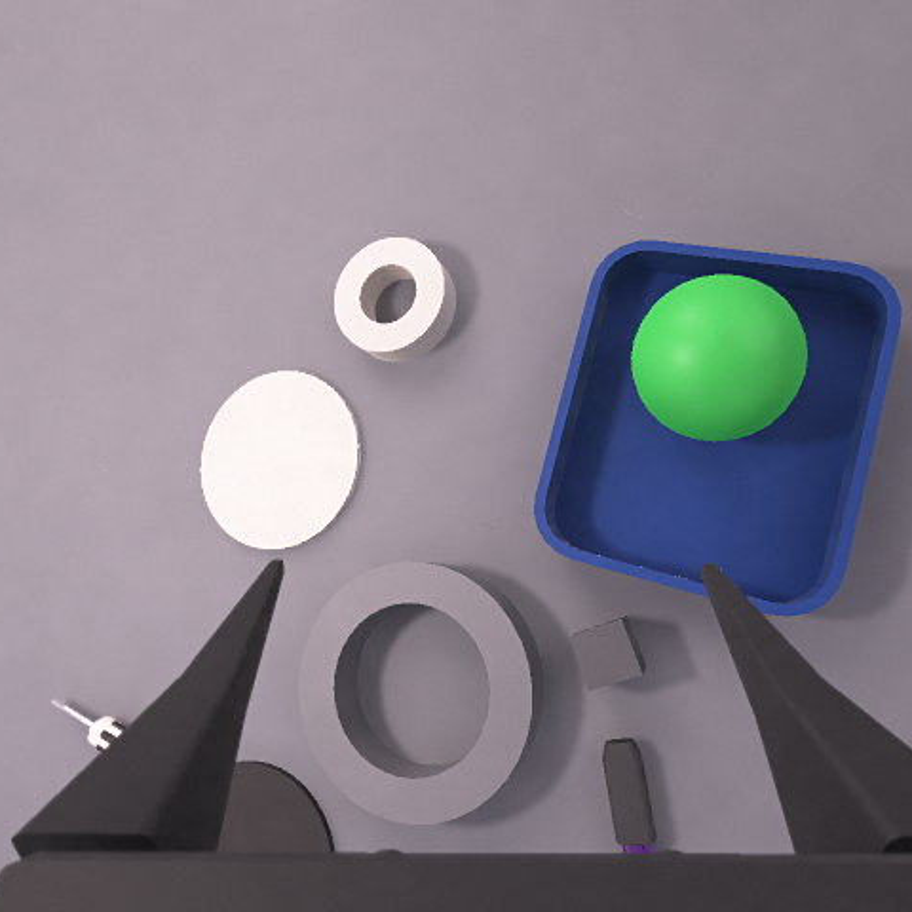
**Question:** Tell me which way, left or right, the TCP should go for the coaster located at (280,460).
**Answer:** left

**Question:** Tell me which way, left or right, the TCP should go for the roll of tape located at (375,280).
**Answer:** left

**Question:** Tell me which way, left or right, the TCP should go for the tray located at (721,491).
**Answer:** right

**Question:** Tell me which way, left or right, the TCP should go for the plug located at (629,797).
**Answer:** right

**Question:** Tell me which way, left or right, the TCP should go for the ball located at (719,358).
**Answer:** right

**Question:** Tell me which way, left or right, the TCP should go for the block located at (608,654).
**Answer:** right

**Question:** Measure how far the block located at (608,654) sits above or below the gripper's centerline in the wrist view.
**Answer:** 116 millimetres down

